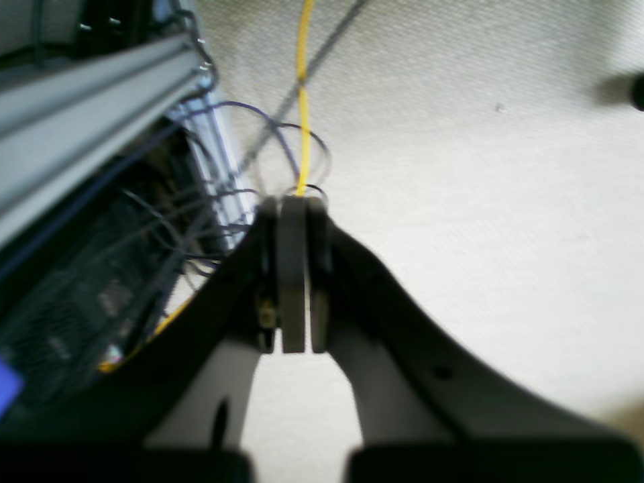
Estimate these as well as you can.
**Question:** In three-dimensional space, how far apart are the floor at 510,202 and the spot at 24,188?
**Answer:** I'd say 60.8 centimetres.

**Question:** Check: the spot at 397,188 nearer than 100 centimetres to camera? Return a boolean.
**Answer:** True

**Question:** Depth of the floor at 510,202 from the viewer?
**Answer:** I'd say 59.2 centimetres.

**Question:** Nearer to camera: the spot at 437,238, or the spot at 437,69?
**Answer:** The spot at 437,69 is closer.

**Question:** nearer the camera? the spot at 636,345 or the spot at 24,188
**Answer:** The closer one is the spot at 24,188.

**Question:** What's the z-distance of the spot at 522,44 from the camera?
**Answer:** It's roughly 47.4 centimetres from the lens.

**Question:** Quick check: how far is the spot at 437,238 from the spot at 522,44?
**Answer:** Just about 29.1 centimetres.

